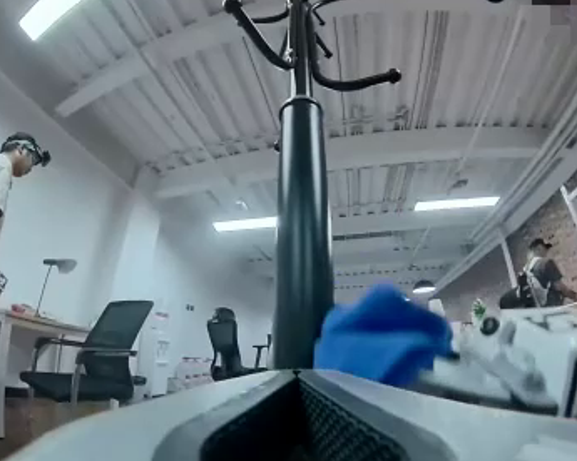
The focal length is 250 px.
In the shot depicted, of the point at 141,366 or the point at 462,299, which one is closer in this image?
the point at 141,366

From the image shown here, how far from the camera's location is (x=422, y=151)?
8.487ft

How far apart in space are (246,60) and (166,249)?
115.19 inches

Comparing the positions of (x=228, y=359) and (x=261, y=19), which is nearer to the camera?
(x=261, y=19)

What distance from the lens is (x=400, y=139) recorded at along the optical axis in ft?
8.92

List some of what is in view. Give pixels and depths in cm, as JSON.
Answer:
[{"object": "pole", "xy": [303, 233], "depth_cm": 20.3}, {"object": "cloth", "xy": [382, 333], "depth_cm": 12.1}]

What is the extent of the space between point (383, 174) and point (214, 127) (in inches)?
93.23

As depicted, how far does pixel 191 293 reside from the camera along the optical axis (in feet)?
14.01

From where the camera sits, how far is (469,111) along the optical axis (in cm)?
239.3

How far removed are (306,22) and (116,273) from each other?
3078 mm

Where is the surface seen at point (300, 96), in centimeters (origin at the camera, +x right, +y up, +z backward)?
(1.3, 16.1, -28.5)

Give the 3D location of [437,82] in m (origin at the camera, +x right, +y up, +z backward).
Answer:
(1.491, 1.537, -2.160)

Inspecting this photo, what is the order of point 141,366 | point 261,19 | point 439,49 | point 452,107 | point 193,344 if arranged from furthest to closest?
1. point 193,344
2. point 141,366
3. point 452,107
4. point 439,49
5. point 261,19

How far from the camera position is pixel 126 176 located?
3.04m

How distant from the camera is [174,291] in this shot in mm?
3851

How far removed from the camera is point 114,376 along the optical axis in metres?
1.20

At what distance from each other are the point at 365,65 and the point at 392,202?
2.56 metres

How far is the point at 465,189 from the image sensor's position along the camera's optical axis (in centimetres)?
359.3
